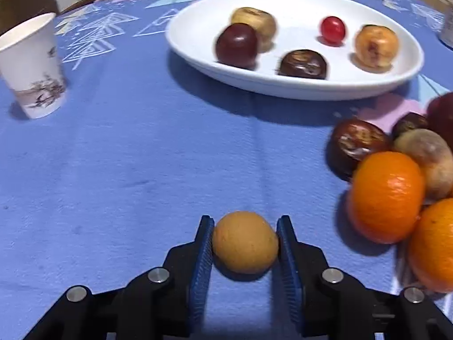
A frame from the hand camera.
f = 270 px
Question: To push the paper cup toward the small tan round fruit near <244, 242>, should I put my hand on the left or right side of the paper cup, as seen from the camera? Answer in JSON.
Answer: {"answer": "left"}

Question: For a loop over y counting up from 0 in top-left-origin pixel coordinates, which is reached first, the small tan round fruit near <244, 242> or the paper cup? Answer in JSON.
Answer: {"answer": "the paper cup"}

Question: To push the white oval plate near <298, 12> off the farther of the photo's left and right edges, which side of it do I poke, right or left? Answer in JSON.
Answer: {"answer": "right"}

Question: After a horizontal flip of the image, would the small tan round fruit near <244, 242> sit on the right side of the paper cup? Answer in JSON.
Answer: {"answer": "no"}

Question: A helper must lay a rope straight from the camera to one object. Which requires the shortest rope, the paper cup or the small tan round fruit near <244, 242>? Answer in JSON.
Answer: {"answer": "the small tan round fruit"}

Question: If the photo were rotated 90 degrees clockwise, which would be further right: the small tan round fruit near <244, 242> or the paper cup? Answer in JSON.
Answer: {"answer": "the paper cup"}

